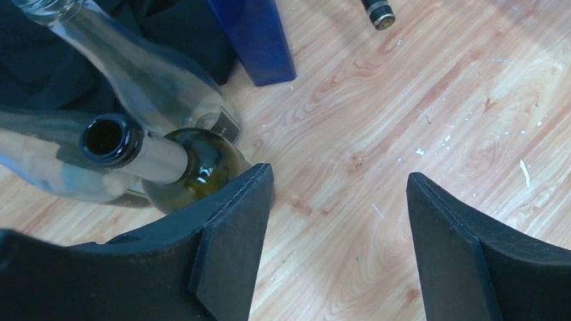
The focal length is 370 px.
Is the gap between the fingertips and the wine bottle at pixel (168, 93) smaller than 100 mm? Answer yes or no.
No.
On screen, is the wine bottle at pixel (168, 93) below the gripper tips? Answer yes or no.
No.
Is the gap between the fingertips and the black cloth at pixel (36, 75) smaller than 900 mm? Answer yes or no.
Yes.
